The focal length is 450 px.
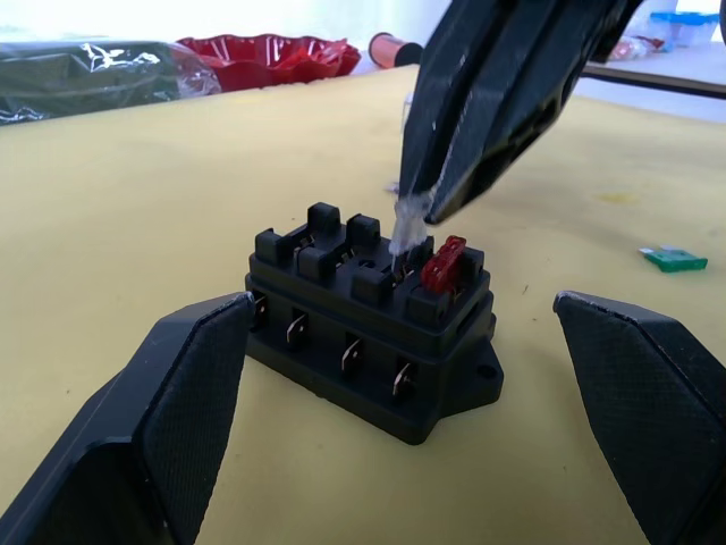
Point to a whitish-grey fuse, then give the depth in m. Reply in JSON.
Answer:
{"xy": [407, 231], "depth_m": 0.115}

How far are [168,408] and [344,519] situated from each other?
50mm

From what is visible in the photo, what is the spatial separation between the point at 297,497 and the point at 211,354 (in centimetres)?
4.0

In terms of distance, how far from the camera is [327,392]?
0.119 meters

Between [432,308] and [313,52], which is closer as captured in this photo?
[432,308]

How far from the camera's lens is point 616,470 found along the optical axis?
78mm

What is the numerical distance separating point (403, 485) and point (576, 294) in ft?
0.188

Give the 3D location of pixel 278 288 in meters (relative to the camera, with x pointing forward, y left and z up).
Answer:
(0.130, 0.025, -0.007)

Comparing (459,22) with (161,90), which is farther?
(161,90)

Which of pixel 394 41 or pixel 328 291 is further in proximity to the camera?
pixel 394 41

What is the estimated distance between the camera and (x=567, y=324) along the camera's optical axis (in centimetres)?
9.9

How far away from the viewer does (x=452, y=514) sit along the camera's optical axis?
93 millimetres

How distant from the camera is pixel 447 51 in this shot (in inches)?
4.08

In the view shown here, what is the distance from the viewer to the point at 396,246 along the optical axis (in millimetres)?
119

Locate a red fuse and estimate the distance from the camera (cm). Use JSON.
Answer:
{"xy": [445, 265], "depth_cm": 11.1}

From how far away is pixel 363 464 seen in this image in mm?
103

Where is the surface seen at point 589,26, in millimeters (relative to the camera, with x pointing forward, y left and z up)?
(94, -48, 51)

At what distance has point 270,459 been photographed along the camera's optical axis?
0.340ft

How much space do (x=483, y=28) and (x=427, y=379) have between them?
0.082 metres
